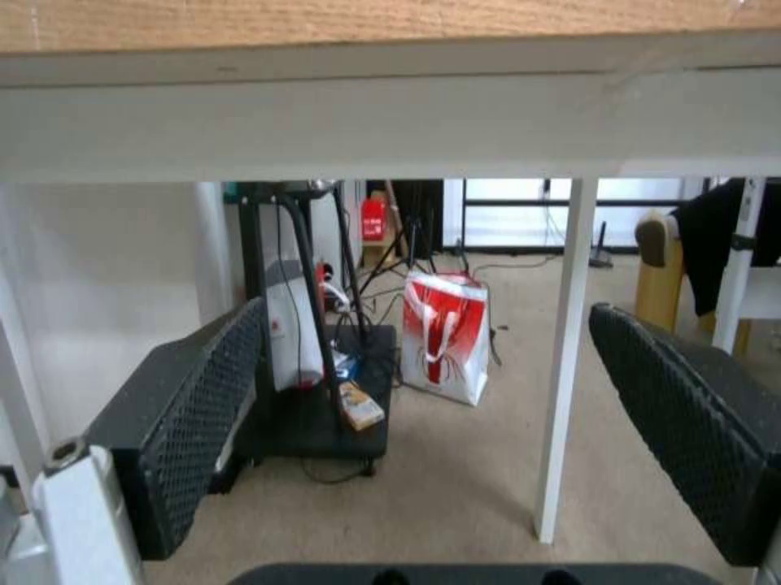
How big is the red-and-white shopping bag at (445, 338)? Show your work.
Actual size ≈ 30.1 cm
Edges: (403, 336), (489, 341)
Apparent size = sqrt((489 - 403)^2 + (341 - 336)^2) = 86 px
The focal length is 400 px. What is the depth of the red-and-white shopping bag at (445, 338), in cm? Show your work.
Depth = focal length * actual size / apparent size = 400 * 30.1 / 86 = 140.0 cm
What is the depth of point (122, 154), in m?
0.262
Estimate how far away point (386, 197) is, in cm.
283.9
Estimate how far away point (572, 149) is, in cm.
23.6
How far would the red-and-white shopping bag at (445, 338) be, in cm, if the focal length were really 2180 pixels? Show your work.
Depth = focal length * actual size / apparent size = 2180 * 30.1 / 86 = 763.0 cm
